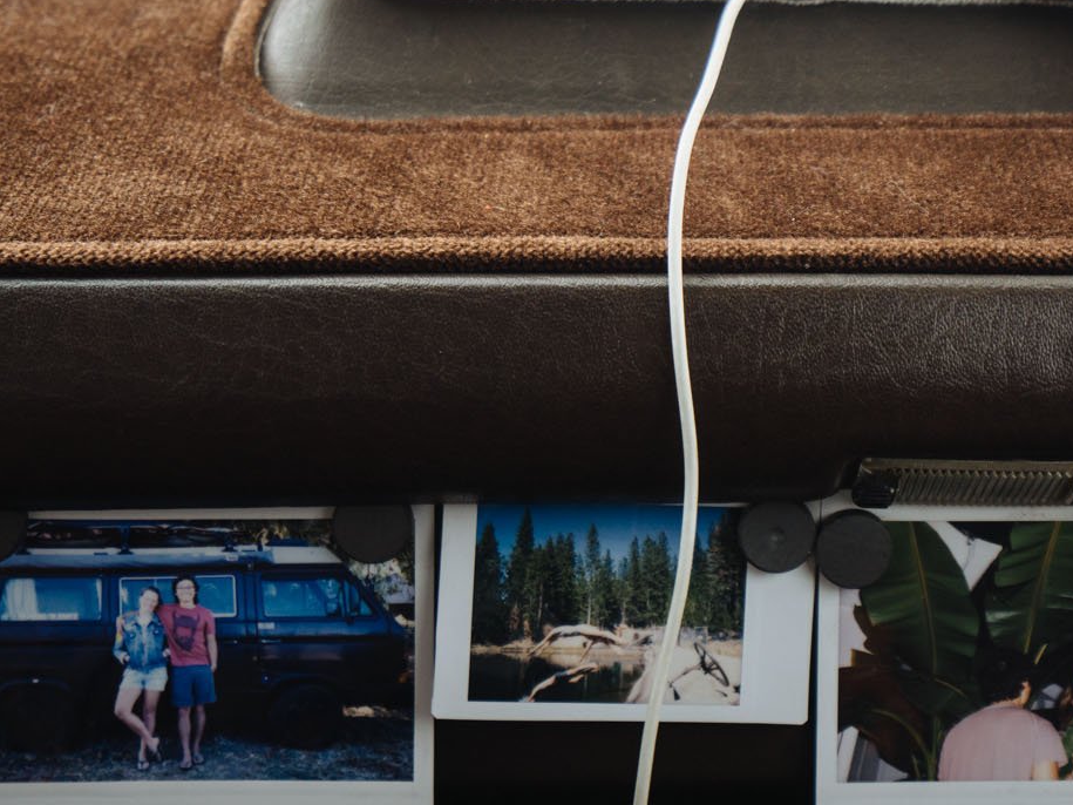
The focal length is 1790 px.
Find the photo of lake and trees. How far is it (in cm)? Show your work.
Pixel: (602, 606)
Opposite edges: (473, 599), (740, 613)
Size in the image = sqrt((740 - 473)**2 + (613 - 599)**2) = 267 px
Actual size ~ 6.0 cm
Depth = focal length * actual size / size in the image = 1790 * 6.0 / 267 = 40.2 cm
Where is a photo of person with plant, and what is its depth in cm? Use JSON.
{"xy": [1054, 657], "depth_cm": 40.9}
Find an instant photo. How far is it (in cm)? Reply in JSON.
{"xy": [189, 683], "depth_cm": 40.5}
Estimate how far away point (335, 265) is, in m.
0.382
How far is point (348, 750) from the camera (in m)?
0.404
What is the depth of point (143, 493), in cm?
38.9
